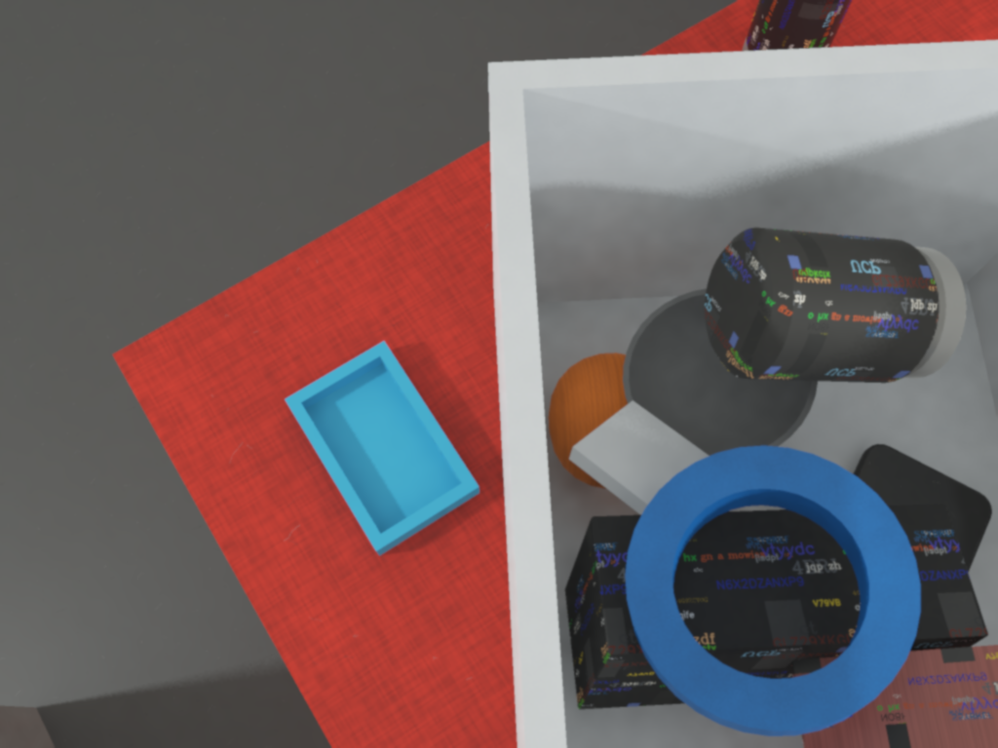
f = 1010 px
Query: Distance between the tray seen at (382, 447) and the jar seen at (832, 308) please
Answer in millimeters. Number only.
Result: 269
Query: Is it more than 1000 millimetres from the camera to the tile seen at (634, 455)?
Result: No.
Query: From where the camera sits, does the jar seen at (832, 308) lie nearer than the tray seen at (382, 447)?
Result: Yes.
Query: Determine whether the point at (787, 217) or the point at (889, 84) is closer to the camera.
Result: point at (889, 84)
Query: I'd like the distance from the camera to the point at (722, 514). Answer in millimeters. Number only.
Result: 459
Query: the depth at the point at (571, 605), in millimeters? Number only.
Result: 510
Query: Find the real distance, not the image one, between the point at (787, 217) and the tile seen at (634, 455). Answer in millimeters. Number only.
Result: 156
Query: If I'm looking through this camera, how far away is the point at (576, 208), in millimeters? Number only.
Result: 503
